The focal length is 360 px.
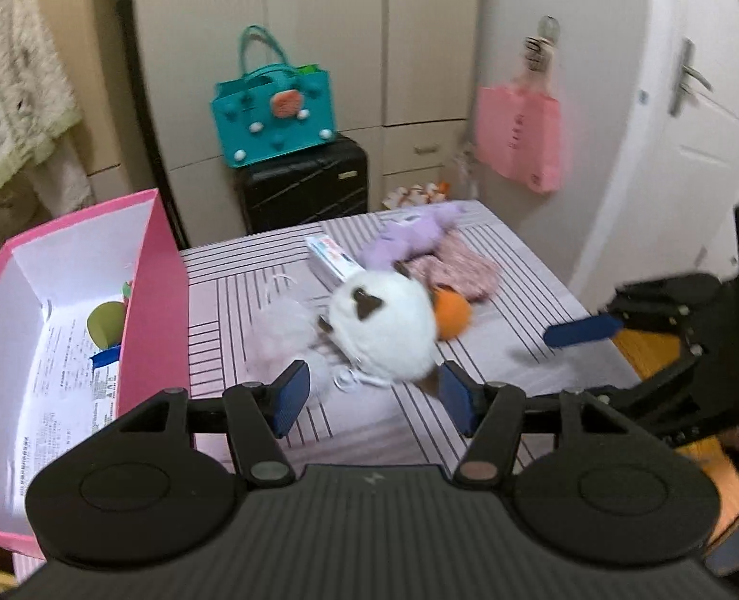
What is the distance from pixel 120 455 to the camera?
0.181 feet

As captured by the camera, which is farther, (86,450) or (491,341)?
(491,341)

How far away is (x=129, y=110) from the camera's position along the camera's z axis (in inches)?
33.83

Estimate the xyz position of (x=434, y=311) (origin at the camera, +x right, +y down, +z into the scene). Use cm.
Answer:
(5.2, 0.9, 28.1)

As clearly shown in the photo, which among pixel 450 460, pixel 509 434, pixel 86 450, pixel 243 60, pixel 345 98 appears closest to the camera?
pixel 86 450

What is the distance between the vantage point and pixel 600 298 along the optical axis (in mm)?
1041

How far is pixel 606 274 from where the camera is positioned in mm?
952

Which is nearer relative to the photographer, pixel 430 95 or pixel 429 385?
pixel 429 385

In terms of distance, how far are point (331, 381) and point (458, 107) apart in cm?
119.5

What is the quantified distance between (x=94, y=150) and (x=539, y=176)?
135.0 cm

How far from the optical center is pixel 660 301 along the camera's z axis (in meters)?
0.181

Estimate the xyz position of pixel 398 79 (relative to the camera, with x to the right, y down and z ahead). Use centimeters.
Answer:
(9.1, -69.9, 97.5)

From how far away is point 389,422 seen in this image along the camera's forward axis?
248 millimetres

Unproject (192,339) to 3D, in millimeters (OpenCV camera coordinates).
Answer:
(-160, 37, 294)

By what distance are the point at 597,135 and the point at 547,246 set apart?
0.395 meters

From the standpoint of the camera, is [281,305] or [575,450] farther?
[281,305]

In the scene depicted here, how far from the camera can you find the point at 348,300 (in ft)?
0.803

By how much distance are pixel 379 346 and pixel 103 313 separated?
25.6 cm

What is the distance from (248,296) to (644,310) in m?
0.333

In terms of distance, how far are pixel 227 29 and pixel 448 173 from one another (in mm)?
928

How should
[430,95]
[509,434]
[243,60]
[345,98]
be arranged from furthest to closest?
[430,95], [345,98], [243,60], [509,434]

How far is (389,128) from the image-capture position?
1096mm

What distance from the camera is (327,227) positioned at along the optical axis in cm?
41.5
